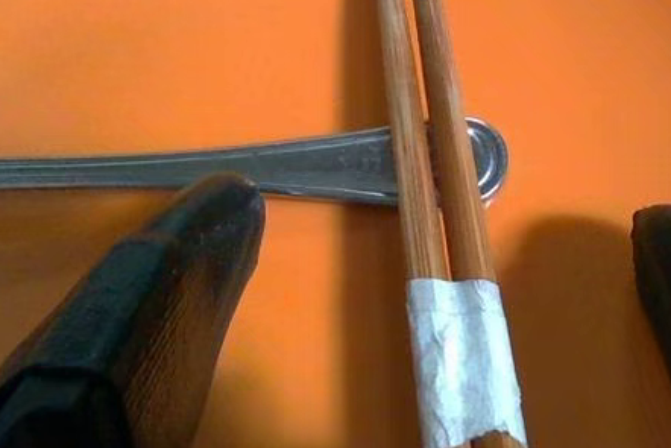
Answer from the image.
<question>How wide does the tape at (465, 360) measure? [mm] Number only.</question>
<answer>13</answer>
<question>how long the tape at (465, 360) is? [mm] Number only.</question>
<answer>21</answer>
